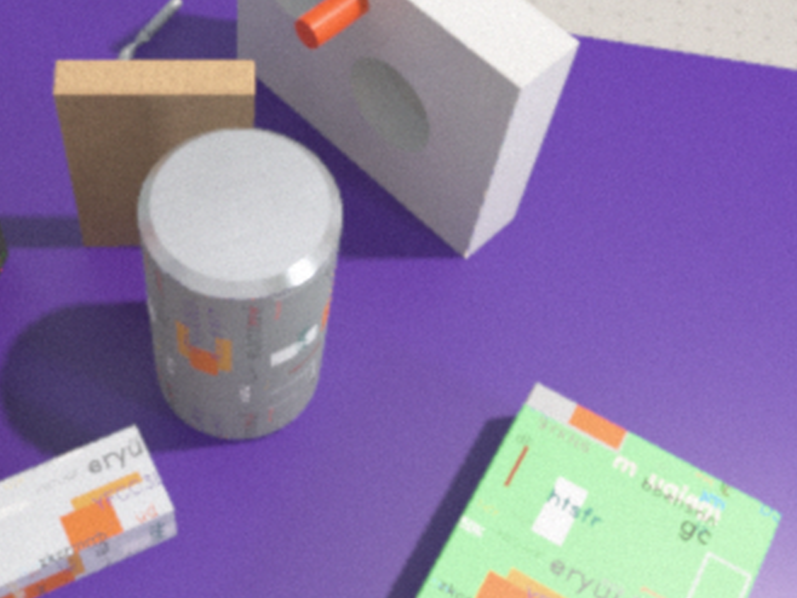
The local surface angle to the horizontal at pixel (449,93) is 90°.
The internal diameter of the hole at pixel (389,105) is 4.5 centimeters.
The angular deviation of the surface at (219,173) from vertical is 90°.
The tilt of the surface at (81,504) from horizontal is 0°.
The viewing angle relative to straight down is 30°.
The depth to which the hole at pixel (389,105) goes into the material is 2.0 centimeters.
